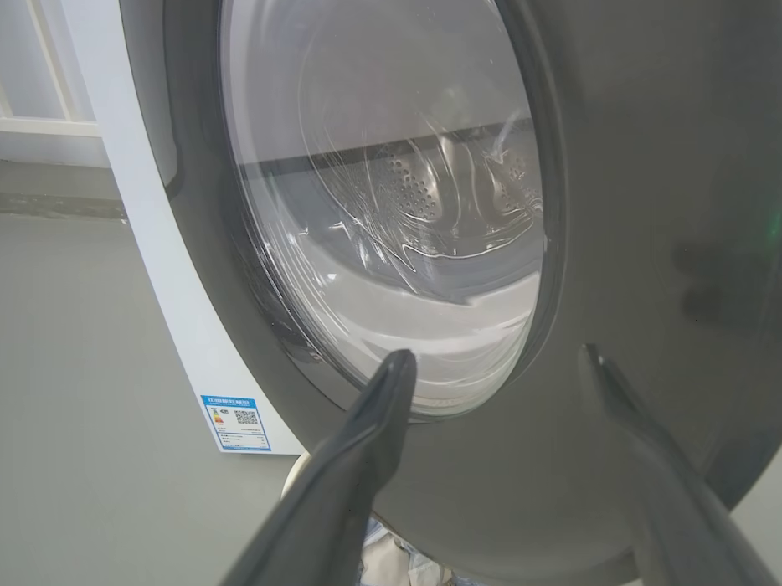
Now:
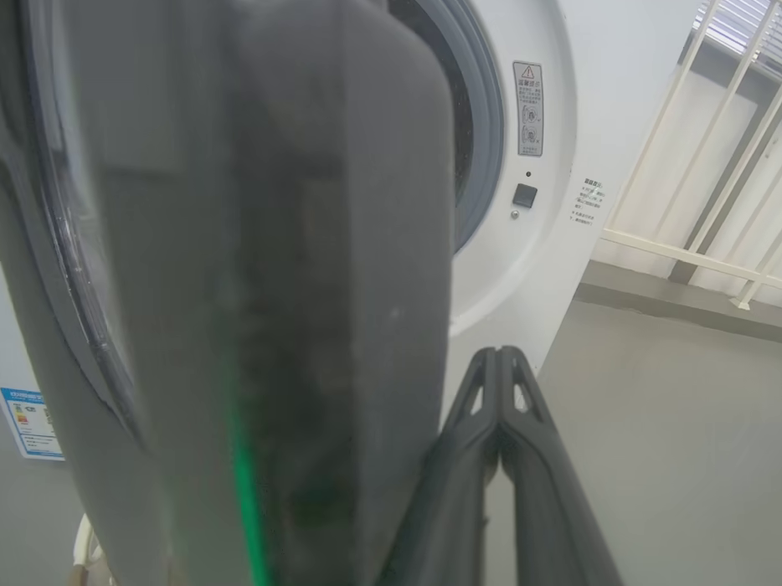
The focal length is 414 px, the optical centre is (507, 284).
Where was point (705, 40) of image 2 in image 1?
out of view
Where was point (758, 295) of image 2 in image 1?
out of view
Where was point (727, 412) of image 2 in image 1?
out of view
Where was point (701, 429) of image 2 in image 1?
out of view
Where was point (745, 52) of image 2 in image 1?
out of view
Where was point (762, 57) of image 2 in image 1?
out of view
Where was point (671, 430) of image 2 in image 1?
out of view
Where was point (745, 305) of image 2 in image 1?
out of view
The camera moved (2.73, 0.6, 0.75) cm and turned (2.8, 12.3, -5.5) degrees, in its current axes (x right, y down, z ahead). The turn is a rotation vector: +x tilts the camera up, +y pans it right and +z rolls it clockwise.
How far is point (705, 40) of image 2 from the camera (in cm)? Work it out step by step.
In image 1: out of view, so can't triangulate
Estimated depth ~ 107.1 cm
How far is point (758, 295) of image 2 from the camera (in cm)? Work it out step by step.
In image 1: out of view, so can't triangulate
Estimated depth ~ 150.8 cm
